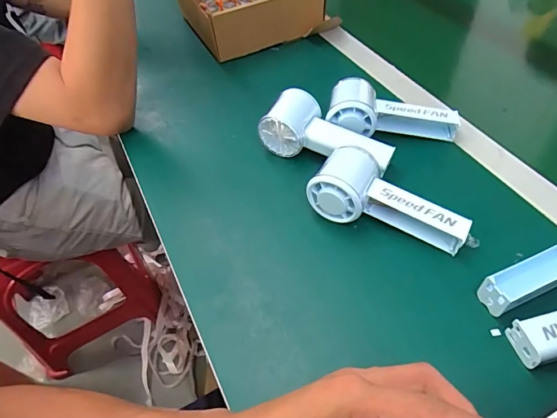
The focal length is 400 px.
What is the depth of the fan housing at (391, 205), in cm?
39.2
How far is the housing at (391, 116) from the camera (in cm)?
47.9
